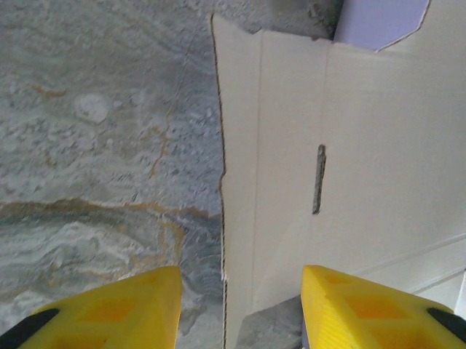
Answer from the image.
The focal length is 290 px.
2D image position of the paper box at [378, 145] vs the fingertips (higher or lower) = higher
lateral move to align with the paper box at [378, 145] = 84 mm to the right
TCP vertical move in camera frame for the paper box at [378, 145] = up
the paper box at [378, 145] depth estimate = 173 mm
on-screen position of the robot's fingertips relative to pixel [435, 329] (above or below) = above
